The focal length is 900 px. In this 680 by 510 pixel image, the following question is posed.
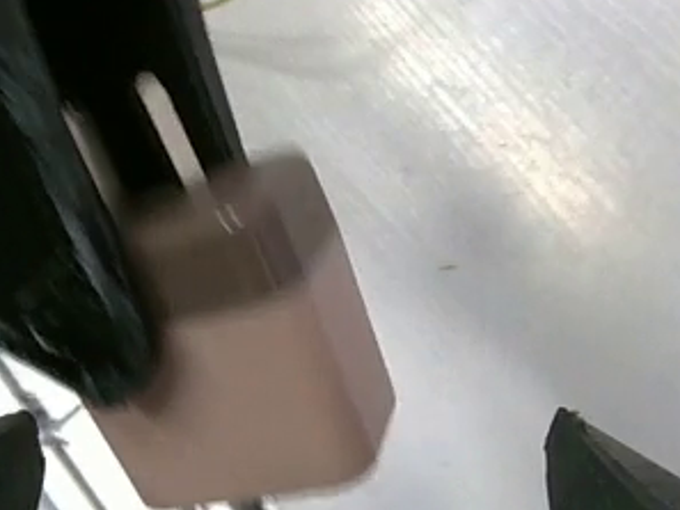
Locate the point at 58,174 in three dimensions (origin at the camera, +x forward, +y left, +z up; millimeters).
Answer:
(108, 34, 9)

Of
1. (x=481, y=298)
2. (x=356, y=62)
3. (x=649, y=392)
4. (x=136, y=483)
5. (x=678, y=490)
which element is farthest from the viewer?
(x=356, y=62)

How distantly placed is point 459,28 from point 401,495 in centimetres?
18.1

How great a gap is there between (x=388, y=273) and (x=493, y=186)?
0.169ft

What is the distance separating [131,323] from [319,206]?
31 mm

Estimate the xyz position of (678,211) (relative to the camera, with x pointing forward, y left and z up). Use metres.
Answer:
(0.326, -0.121, 0.015)

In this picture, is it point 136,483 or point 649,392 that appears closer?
point 136,483

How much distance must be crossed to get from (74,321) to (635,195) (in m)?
0.260

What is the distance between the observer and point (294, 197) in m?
0.120

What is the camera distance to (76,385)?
0.120 m

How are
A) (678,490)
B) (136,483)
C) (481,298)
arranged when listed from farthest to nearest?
(481,298), (136,483), (678,490)

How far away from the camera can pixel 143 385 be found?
12.1 centimetres

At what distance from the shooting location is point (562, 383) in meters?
0.325

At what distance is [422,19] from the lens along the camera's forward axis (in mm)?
364

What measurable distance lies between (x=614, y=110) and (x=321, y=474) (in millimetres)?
253

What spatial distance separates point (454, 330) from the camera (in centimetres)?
33.8

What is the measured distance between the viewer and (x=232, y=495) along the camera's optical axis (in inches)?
5.09

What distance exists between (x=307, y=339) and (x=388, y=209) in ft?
0.788

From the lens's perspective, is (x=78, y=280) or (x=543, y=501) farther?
(x=543, y=501)

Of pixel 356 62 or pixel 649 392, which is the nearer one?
pixel 649 392

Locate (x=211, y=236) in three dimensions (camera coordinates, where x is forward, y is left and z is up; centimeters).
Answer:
(11.1, 1.6, 0.2)

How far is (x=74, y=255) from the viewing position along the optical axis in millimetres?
111

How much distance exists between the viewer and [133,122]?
0.124 m
